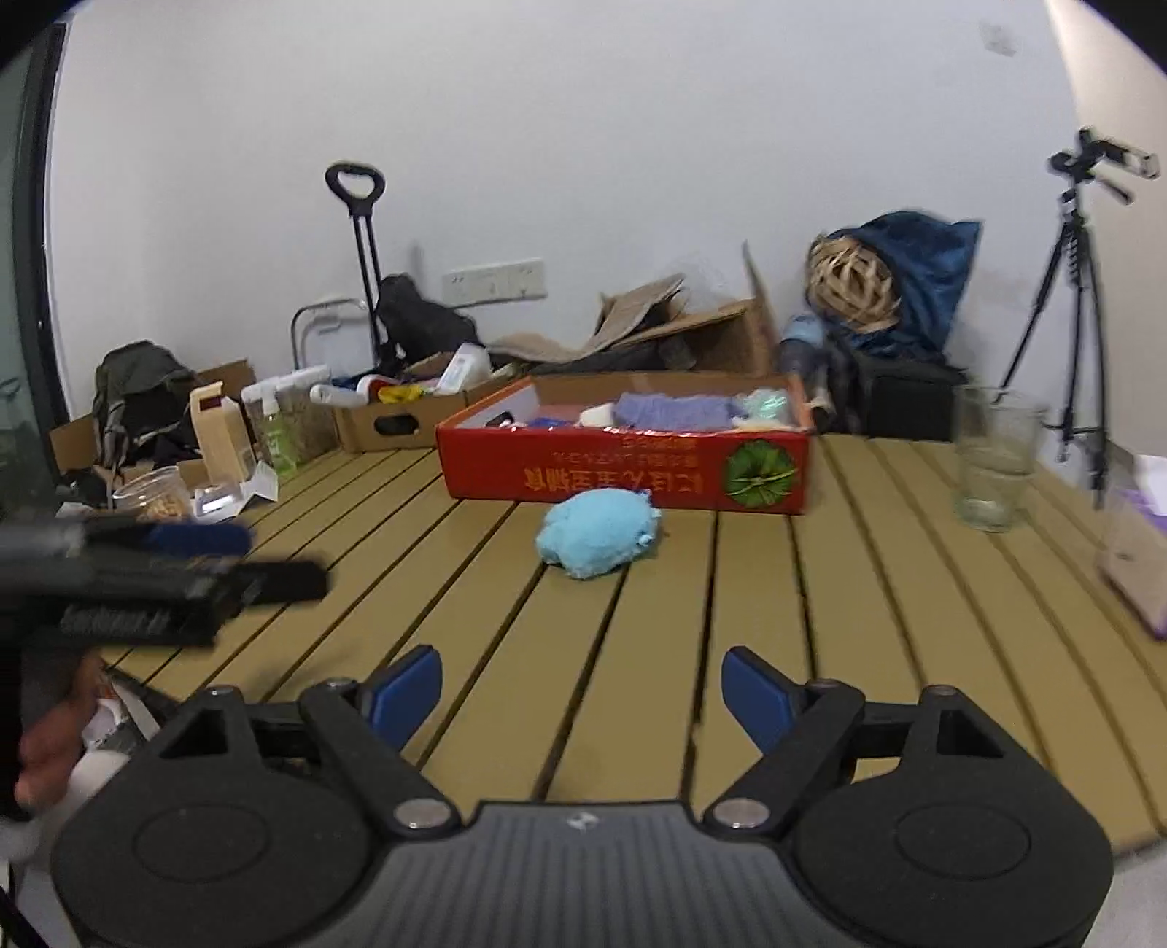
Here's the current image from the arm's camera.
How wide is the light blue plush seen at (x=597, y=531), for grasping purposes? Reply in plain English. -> Around 8.6 centimetres across.
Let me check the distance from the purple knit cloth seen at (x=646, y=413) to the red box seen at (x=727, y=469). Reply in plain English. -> That's roughly 14.8 centimetres.
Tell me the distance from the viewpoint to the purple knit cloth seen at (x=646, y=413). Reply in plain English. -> It's roughly 53.4 centimetres from the lens.
